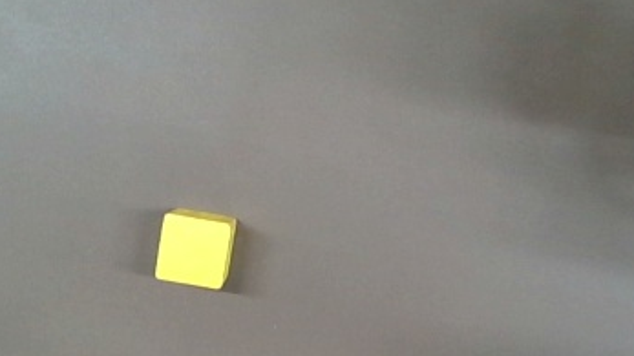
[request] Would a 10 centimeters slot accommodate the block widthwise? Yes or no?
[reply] yes
